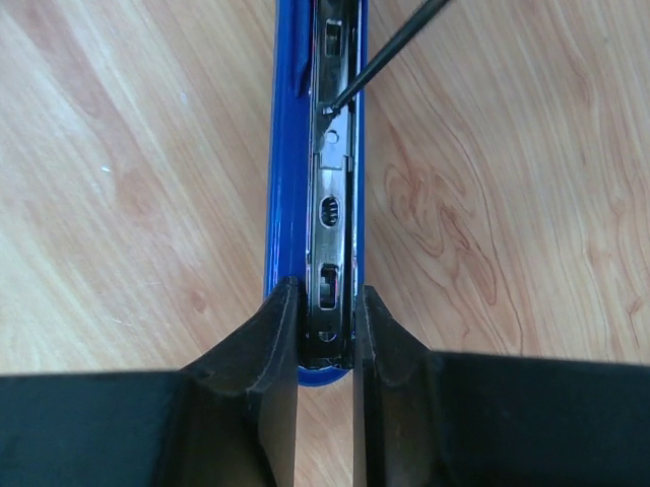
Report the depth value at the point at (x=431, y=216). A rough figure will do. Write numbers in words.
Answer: one hundred ninety-one millimetres
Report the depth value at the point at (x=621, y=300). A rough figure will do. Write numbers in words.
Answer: two hundred fifteen millimetres
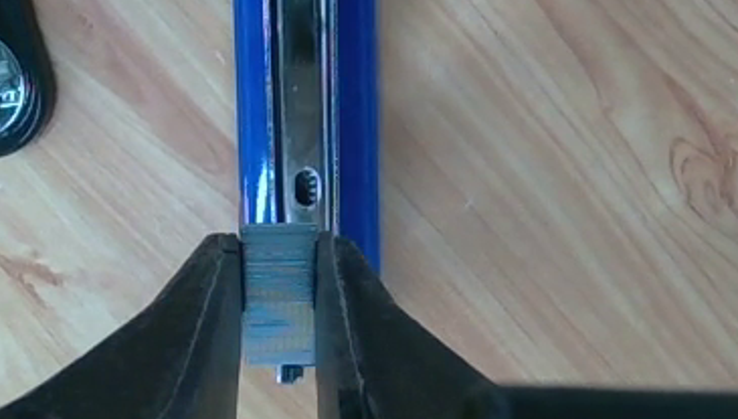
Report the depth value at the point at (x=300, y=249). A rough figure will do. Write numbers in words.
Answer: one hundred fifty millimetres
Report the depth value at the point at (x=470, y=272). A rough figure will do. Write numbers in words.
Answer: two hundred forty-one millimetres
